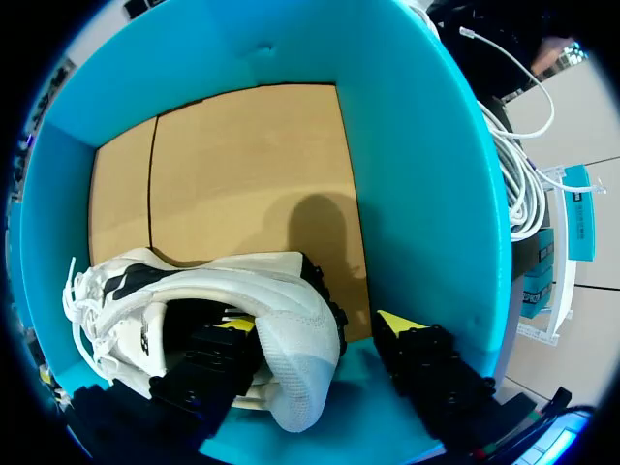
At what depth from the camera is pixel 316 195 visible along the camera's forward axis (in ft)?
0.573

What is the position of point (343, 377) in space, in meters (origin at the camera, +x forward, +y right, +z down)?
(0.123, 0.014, 0.101)

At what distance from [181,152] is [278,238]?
13.7 centimetres

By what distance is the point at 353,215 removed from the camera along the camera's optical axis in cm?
17.9

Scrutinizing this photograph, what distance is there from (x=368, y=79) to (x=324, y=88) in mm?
89

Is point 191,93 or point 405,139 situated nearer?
point 405,139

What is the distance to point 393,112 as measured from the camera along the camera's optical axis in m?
0.094

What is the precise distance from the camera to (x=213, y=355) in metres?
0.062

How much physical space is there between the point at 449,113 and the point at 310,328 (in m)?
0.101

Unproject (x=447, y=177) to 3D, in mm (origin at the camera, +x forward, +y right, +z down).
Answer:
(69, 50, -24)

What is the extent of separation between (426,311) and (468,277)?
0.038 m

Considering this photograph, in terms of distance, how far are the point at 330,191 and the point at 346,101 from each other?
8.9 centimetres

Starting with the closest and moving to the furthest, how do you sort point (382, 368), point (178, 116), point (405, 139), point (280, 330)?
point (280, 330) < point (405, 139) < point (382, 368) < point (178, 116)

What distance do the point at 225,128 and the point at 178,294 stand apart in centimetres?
16.3

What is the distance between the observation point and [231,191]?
164 mm

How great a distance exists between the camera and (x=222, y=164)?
0.163 m

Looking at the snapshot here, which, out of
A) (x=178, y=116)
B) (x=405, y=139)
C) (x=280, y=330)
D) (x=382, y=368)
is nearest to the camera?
(x=280, y=330)

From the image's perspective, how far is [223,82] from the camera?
144mm

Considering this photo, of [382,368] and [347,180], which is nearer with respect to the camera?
[382,368]

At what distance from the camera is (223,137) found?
162 millimetres

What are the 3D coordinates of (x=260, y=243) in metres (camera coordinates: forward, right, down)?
(0.168, -0.054, 0.005)

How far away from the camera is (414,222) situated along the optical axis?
9.9 centimetres

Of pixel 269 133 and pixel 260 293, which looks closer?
pixel 260 293
